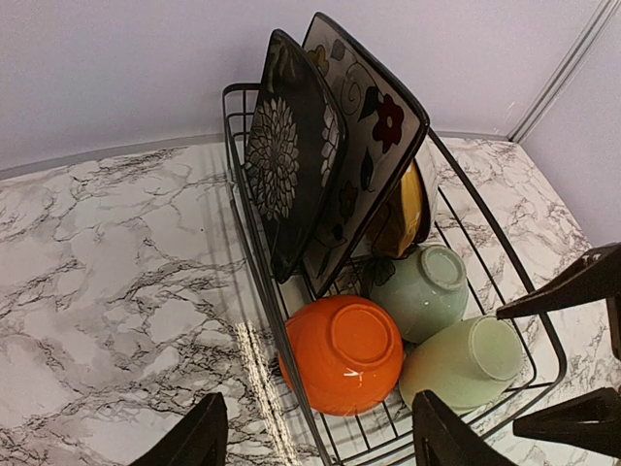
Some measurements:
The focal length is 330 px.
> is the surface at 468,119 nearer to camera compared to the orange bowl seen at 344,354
no
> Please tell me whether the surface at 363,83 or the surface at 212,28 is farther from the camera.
My answer is the surface at 212,28.
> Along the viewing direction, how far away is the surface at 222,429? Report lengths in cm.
It's roughly 8.9 centimetres from the lens.
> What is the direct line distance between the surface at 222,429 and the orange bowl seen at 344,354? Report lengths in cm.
Around 16.3 centimetres, point to point.
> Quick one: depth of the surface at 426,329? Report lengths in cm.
Estimated at 30.5 centimetres.
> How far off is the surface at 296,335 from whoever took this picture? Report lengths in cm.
25.3 centimetres from the camera.
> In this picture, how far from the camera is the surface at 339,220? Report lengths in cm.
It's 27.0 centimetres away.
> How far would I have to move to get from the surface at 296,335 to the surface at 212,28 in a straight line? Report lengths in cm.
They're about 35.9 centimetres apart.
